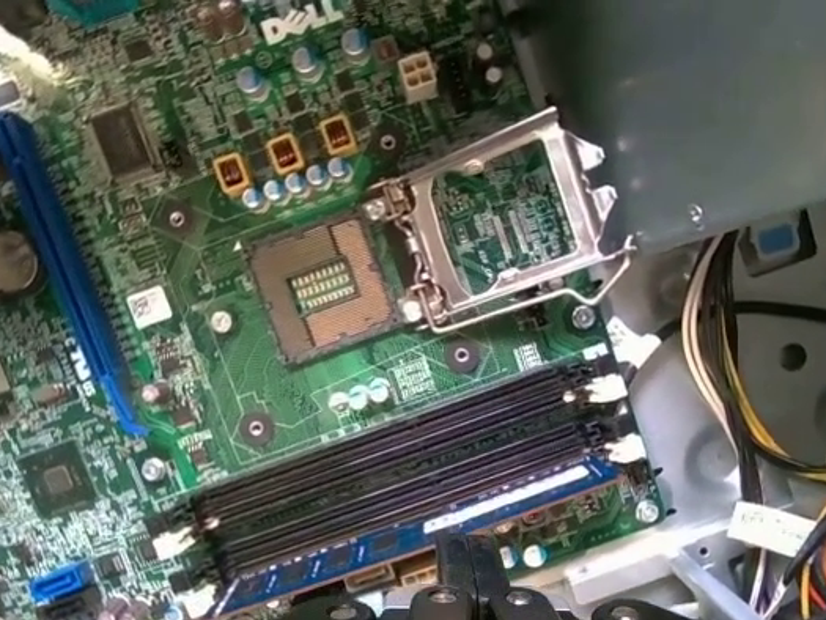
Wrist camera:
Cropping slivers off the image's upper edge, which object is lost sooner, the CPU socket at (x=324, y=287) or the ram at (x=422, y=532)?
the CPU socket
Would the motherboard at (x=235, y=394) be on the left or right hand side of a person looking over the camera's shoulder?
left
